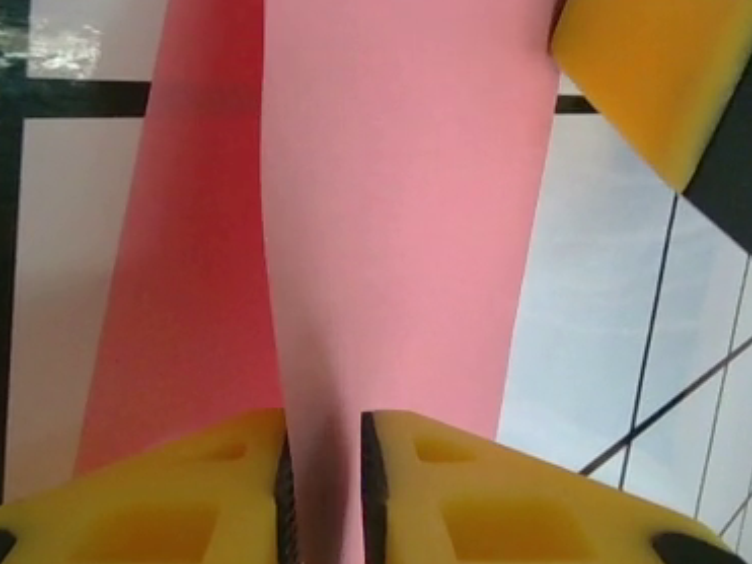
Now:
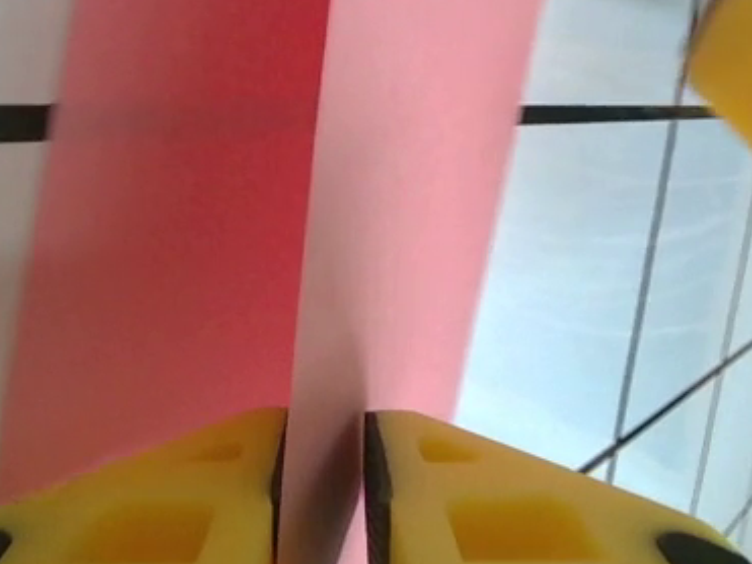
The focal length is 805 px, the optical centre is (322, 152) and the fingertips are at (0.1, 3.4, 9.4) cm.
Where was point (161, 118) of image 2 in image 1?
[242, 97]
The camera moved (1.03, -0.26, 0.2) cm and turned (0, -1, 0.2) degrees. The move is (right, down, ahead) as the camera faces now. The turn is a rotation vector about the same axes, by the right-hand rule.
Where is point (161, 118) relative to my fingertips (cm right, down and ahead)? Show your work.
In image 1: (242, 97)
Lens distortion: small
Without the rotation = (242, 97) rotated by (0, 1, -0.2) degrees = (256, 97)
Parallax in x = 256 - 161 = 95 px
Pixels from centre = 256 - 322 = -66 px
Depth = (focal length * move right - pixels from centre * move ahead) / parallax = (805 * 1.03 - (-66) * 0.2) / 95 = (829.15 - (-13.2)) / 95 = 842.35 / 95 = 8.9 cm
Right of the camera = (x - centre x) * depth / focal length = (161 - 322) * 8.9 / 805 = -1.8 cm
Down from the camera = (y - centre y) * depth / focal length = (118 - 152) * 8.9 / 805 = -0.4 cm
Offset = (right, down, depth) - fingertips = (-1.8, -0.4, 8.9) - (0.1, 3.4, 9.4) = (-1.9, -3.8, -0.5) cm
Would the fingertips close on that exact spot? no
